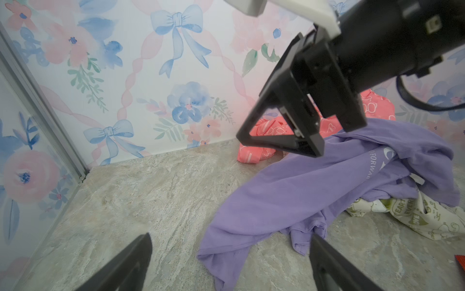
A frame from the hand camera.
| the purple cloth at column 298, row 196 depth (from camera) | 35 centimetres |
